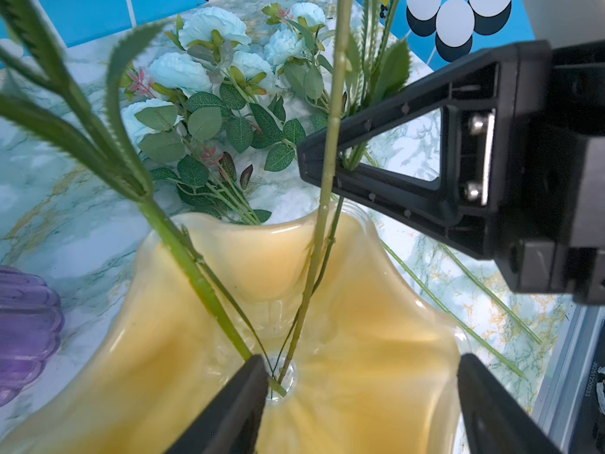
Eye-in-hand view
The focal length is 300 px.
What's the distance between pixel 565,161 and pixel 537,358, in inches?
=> ~16.0 in
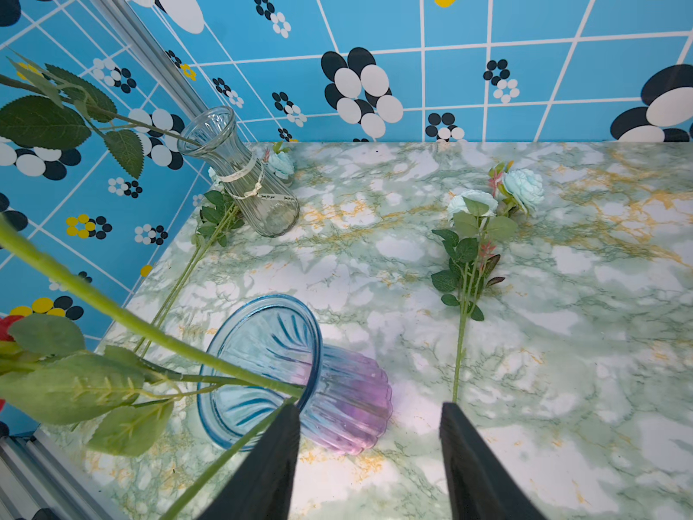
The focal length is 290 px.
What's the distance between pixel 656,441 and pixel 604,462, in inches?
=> ~2.1 in
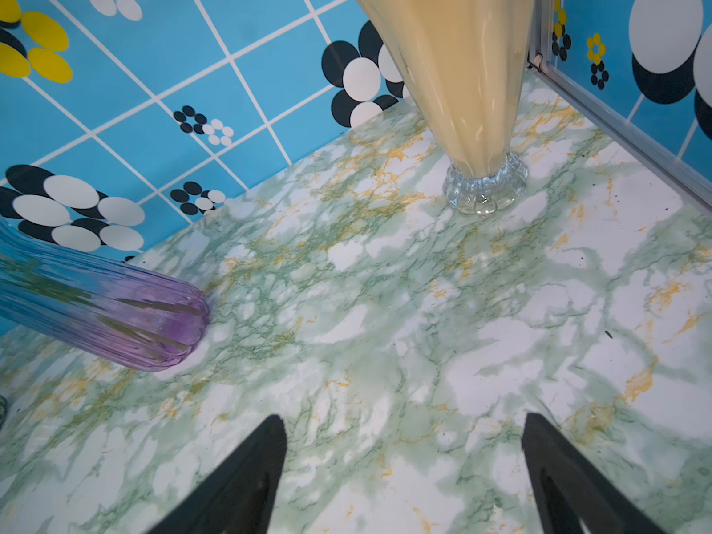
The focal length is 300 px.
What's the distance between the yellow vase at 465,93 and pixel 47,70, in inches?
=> ~18.8 in
